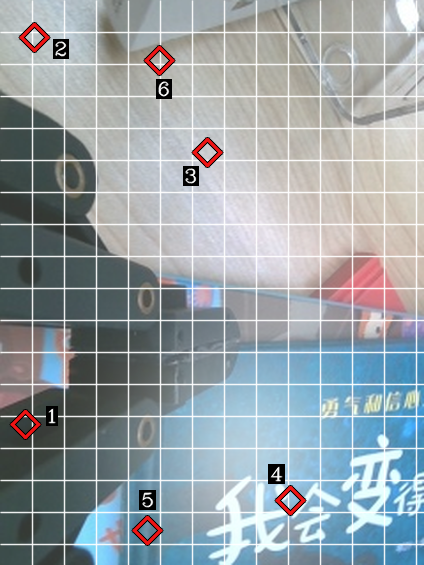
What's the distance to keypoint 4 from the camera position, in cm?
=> 12.9 centimeters
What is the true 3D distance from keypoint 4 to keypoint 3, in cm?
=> 12.2 centimeters
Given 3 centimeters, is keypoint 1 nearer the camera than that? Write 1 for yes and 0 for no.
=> 0
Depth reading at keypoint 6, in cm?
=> 12.0 centimeters
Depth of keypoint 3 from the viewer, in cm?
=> 12.9 centimeters
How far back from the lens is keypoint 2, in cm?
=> 10.8 centimeters
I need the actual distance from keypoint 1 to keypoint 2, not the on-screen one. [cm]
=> 10.3 centimeters
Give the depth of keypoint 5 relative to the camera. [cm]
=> 9.9 centimeters
